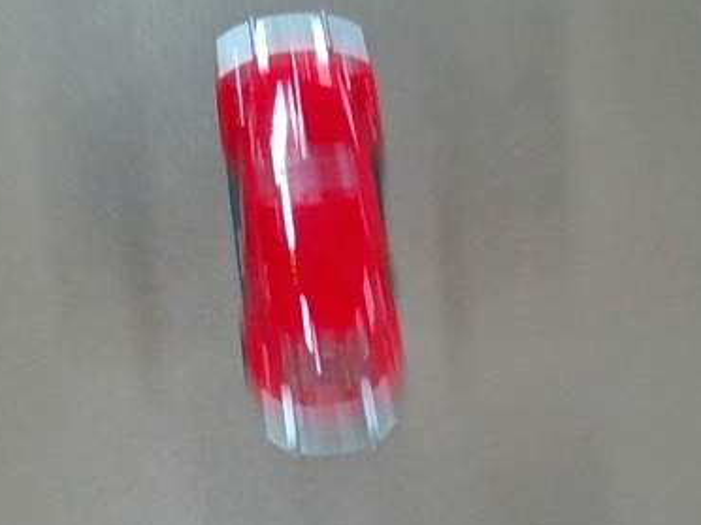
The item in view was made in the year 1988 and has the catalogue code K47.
> Please give distance of the toy near (313, 232) from the spot at (387, 349).
That's roughly 0.036 m.
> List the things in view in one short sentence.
There is a shiny red object with pale silvery ends, like a toy car, on a plain greyish surface.
> Find the real distance, not the image one, between the spot at (281, 326) and the spot at (78, 420).
My estimate is 0.084 m.
> Depth estimate for the spot at (149, 322), please.
0.217 m from the camera.
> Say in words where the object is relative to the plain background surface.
On top of the surface.
> The toy near (313, 232) is how far from the camera?
Its depth is about 0.176 m.
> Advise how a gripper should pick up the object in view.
Grip it gently across its narrow sides.
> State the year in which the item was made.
1988
